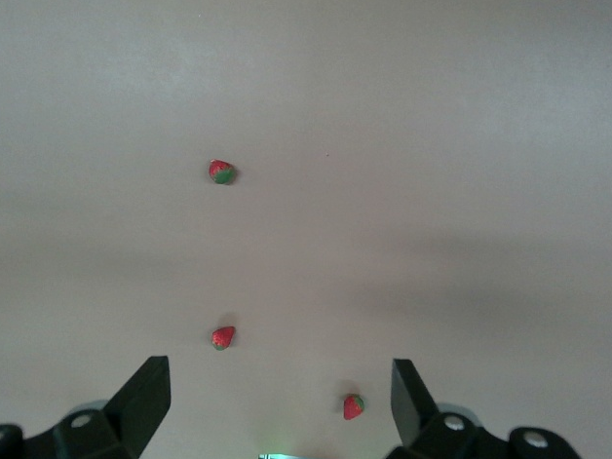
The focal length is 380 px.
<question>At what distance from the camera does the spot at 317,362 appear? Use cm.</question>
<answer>60.8</answer>
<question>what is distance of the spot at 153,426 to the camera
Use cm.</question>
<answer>13.2</answer>
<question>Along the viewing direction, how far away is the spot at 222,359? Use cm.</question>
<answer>61.2</answer>
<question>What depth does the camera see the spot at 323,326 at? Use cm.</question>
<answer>59.1</answer>
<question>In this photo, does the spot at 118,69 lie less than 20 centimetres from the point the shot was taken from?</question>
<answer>no</answer>
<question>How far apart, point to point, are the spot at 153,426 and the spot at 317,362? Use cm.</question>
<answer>50.2</answer>
